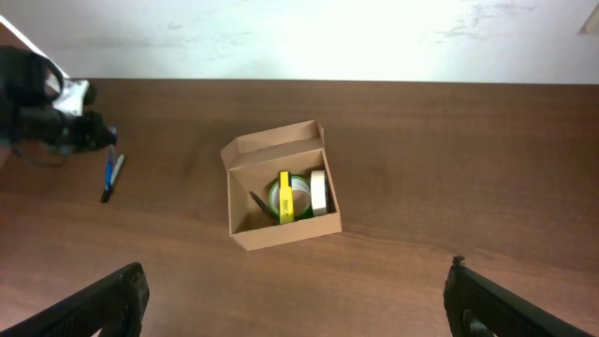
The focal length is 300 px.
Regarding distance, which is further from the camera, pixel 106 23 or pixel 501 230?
pixel 106 23

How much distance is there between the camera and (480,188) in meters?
0.590

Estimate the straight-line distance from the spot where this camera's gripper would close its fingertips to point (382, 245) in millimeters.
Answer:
510

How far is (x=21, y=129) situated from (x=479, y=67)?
870mm

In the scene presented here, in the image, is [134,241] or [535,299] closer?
[535,299]

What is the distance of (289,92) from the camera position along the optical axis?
81.1 cm

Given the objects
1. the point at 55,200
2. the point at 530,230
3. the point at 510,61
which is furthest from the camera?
the point at 55,200

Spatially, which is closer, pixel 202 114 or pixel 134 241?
pixel 134 241

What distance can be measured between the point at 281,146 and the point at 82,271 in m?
0.506

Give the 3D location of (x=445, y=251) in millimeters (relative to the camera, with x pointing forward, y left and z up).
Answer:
(542, -266, -150)

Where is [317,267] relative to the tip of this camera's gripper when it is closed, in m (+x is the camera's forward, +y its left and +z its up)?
(0.472, -0.039, -0.151)

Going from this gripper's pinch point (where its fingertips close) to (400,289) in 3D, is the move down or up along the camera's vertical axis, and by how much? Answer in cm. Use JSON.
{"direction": "down", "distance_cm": 17.7}

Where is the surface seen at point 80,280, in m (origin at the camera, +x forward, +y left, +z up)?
(0.637, 0.459, -0.239)

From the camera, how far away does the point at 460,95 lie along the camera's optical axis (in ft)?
2.343

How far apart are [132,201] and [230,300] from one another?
1.147ft

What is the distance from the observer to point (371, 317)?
1.669ft

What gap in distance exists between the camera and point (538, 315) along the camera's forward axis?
0.064 metres

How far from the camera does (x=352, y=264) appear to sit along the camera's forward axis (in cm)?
55.8

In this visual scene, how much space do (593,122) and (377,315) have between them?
59.8 cm

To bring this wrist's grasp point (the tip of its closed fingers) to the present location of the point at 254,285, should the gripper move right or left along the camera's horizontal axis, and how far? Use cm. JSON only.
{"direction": "left", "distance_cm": 8.0}

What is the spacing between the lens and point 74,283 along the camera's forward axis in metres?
0.635

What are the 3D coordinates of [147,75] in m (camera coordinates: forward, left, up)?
(0.935, 0.462, 0.285)

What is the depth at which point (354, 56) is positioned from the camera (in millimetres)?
730

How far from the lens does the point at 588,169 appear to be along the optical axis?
1.880ft

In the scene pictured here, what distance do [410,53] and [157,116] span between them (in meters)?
0.681

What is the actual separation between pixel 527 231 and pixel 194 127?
0.765 metres

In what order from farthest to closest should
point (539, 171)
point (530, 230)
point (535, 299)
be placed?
1. point (539, 171)
2. point (530, 230)
3. point (535, 299)
